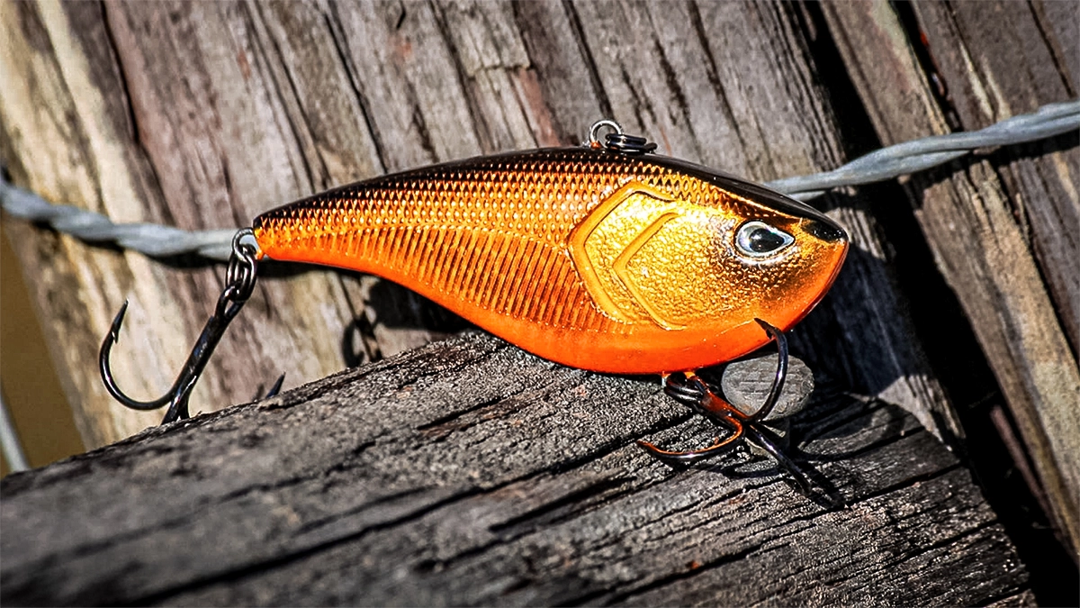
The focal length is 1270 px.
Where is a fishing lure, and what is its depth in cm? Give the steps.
Pixel: (565, 262)
Edges: (122, 311), (835, 267)
Size in the image = √((835 − 122)² + (311 − 267)²) = 714 px
Real size ≈ 8.9 cm
Depth = focal length × real size ÷ size in the image = 1270 × 8.9 ÷ 714 = 15.8 cm
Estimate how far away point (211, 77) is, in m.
0.19
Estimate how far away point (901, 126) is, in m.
0.18
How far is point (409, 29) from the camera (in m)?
0.18
